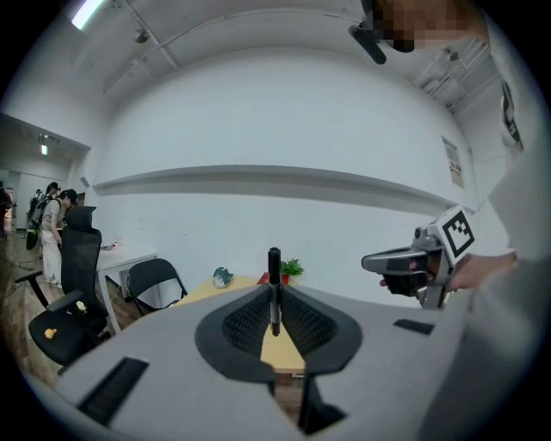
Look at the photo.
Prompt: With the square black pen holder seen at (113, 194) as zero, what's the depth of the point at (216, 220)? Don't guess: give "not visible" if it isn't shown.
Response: not visible

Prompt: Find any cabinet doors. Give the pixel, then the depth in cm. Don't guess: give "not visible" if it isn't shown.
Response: not visible

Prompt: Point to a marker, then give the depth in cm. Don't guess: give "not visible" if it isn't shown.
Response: (274, 290), 10.3 cm

